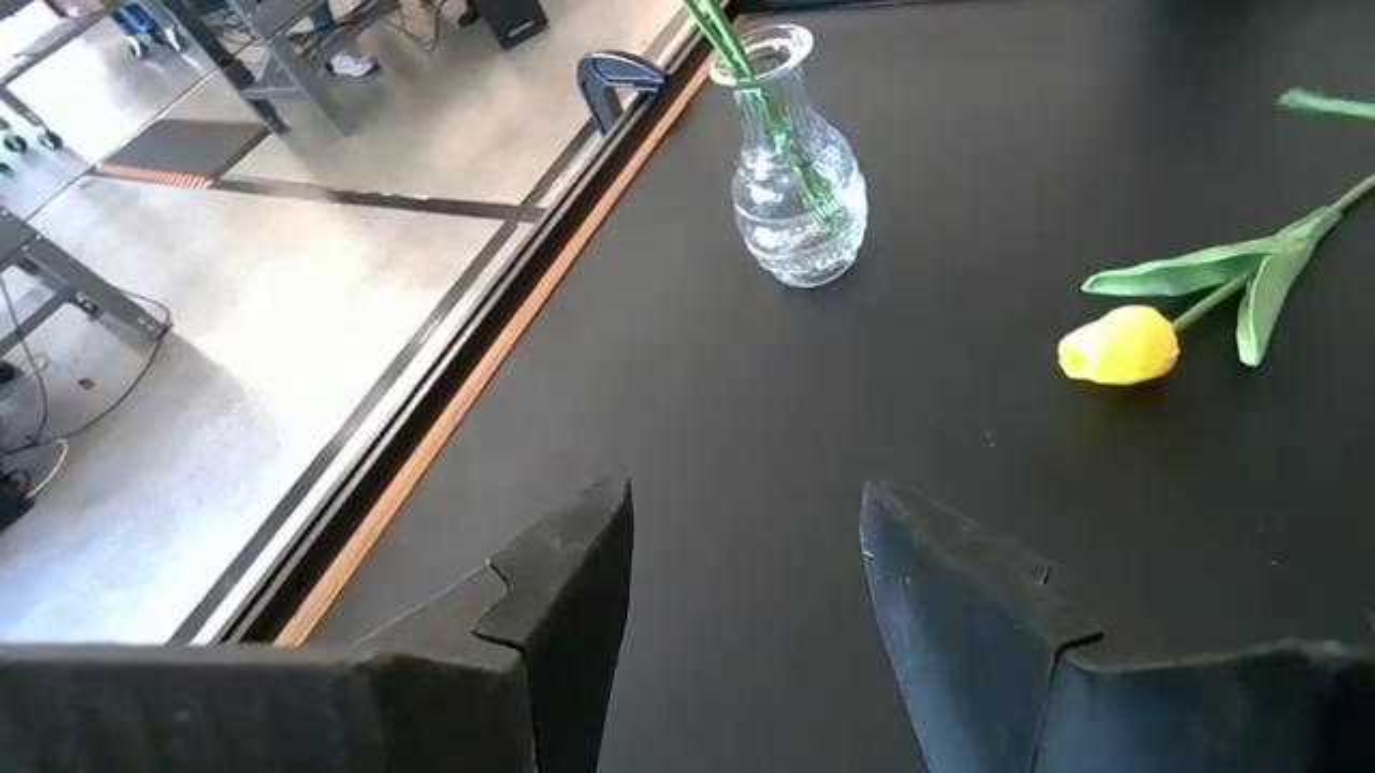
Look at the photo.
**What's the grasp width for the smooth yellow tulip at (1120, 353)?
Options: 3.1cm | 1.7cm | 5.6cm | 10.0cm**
3.1cm

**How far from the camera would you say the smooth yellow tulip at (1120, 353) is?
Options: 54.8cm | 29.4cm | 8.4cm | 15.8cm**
29.4cm

